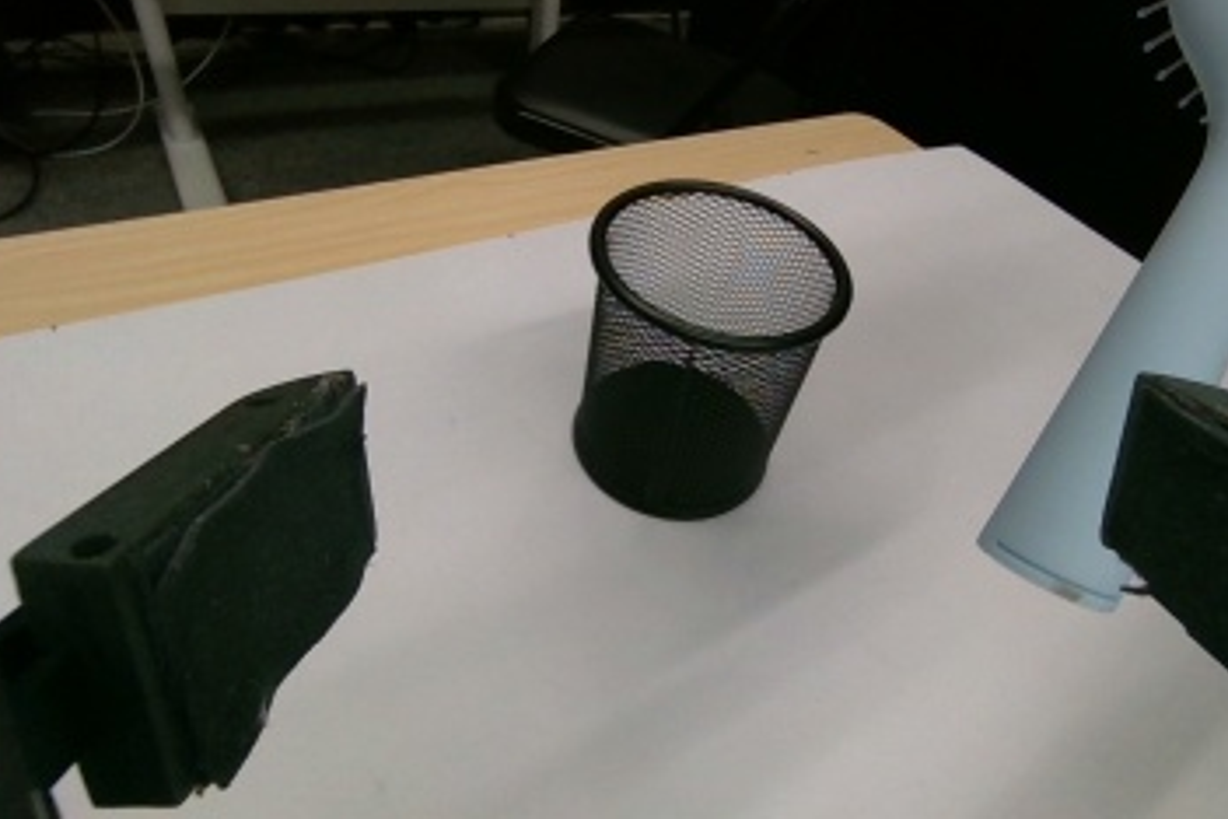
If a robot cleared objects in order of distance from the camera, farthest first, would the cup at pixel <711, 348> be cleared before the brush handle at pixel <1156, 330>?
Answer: Yes.
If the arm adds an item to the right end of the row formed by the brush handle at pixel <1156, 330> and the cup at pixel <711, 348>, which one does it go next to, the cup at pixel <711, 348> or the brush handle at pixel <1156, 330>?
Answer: The brush handle.
